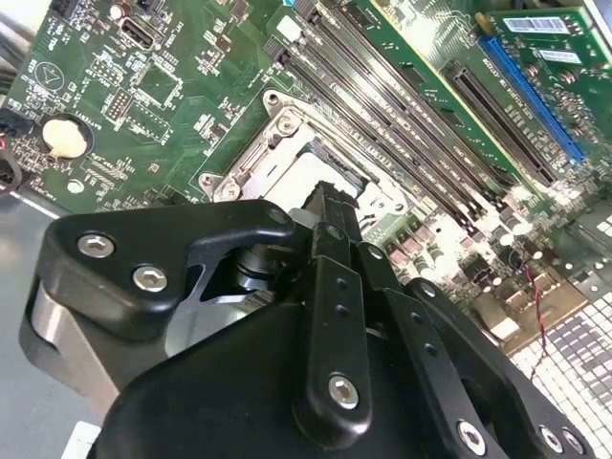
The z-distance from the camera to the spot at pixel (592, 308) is 9 inches.
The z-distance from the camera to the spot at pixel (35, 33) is 7 inches.
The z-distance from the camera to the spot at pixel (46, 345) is 3 inches.
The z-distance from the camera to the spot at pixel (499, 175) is 8 inches.
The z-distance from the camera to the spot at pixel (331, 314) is 3 inches.
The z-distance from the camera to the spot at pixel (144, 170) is 8 inches.
